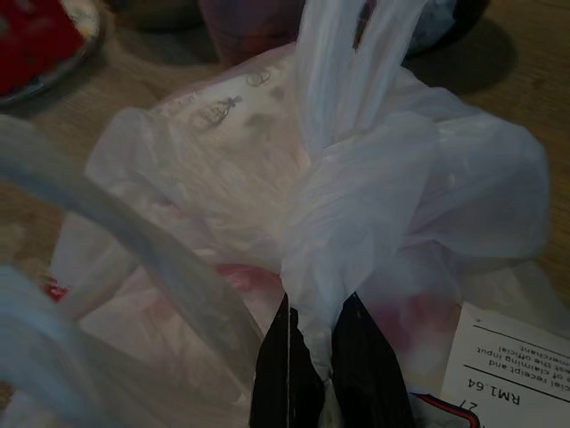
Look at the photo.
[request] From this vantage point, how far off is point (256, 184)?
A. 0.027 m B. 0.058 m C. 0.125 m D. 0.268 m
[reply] C
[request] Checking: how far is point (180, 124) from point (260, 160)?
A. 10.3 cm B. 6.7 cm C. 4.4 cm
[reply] C
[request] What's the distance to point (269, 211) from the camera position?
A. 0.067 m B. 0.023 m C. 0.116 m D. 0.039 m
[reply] C
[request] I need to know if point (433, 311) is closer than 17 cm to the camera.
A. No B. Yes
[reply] B
